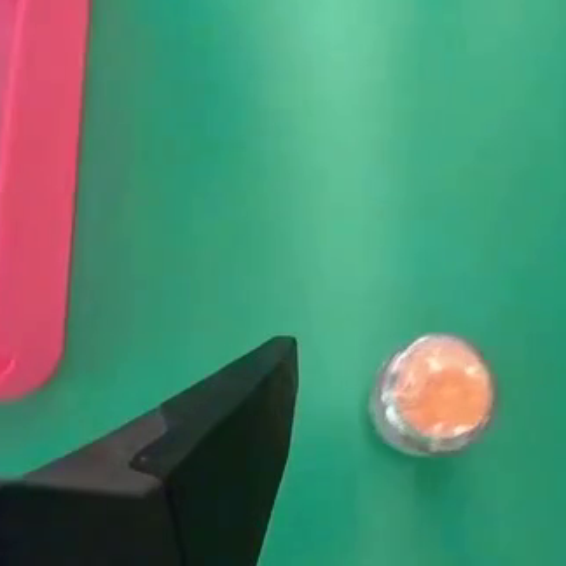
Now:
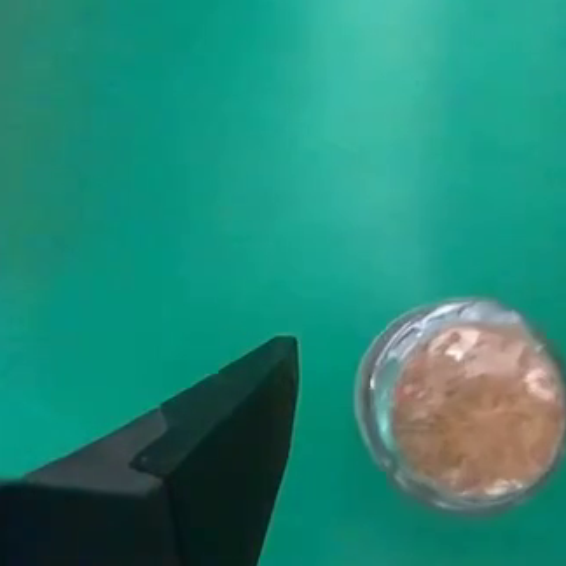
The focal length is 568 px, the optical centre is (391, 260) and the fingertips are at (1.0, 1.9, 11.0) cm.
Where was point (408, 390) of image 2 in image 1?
[404, 383]
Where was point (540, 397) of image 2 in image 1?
[476, 379]
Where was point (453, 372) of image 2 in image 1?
[427, 372]
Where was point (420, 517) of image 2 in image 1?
[416, 482]
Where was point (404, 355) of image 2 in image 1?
[399, 369]
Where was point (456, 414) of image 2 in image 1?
[432, 395]
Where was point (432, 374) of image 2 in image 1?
[416, 375]
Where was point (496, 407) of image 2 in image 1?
[454, 388]
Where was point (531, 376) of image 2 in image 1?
[470, 368]
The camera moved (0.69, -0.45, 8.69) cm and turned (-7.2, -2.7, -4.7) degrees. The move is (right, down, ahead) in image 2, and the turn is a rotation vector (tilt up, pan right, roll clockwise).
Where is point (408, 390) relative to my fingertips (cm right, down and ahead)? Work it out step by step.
Match in image 1: (404, 383)
Lens distortion: small
Without the rotation = (404, 383) rotated by (7.2, 2.7, 4.7) degrees = (423, 312)
Shift in y = 312 - 390 = -78 px
Pixels from centre = 312 - 260 = 52 px
Depth = (focal length * move down - pixels from centre * move ahead) / shift = (568 * (-0.45) - 52 * 8.69) / (-78) = (-255.6 - 451.88) / (-78) = -707.48 / (-78) = 9.1 cm
Right of the camera = (x - centre x) * depth / focal length = (408 - 391) * 9.1 / 568 = 0.3 cm
Down from the camera = (y - centre y) * depth / focal length = (390 - 260) * 9.1 / 568 = 2.1 cm
Offset = (right, down, depth) - fingertips = (0.3, 2.1, 9.1) - (1.0, 1.9, 11.0) = (-0.7, 0.2, -1.9) cm
If I closed now, would that point be between the fingertips? yes
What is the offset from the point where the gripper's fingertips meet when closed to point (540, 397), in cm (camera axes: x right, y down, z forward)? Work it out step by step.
Match in image 1: (476, 379)
Lens distortion: small
Without the rotation = (476, 379) rotated by (7.2, 2.7, 4.7) degrees = (495, 314)
Shift in y = 314 - 397 = -83 px
Pixels from centre = 314 - 260 = 54 px
Depth = (focal length * move down - pixels from centre * move ahead) / shift = (568 * (-0.45) - 54 * 8.69) / (-83) = (-255.6 - 469.26) / (-83) = -724.86 / (-83) = 8.7 cm
Right of the camera = (x - centre x) * depth / focal length = (540 - 391) * 8.7 / 568 = 2.3 cm
Down from the camera = (y - centre y) * depth / focal length = (397 - 260) * 8.7 / 568 = 2.1 cm
Offset = (right, down, depth) - fingertips = (2.3, 2.1, 8.7) - (1.0, 1.9, 11.0) = (1.3, 0.2, -2.3) cm
If I closed now, would that point be between the fingertips? yes
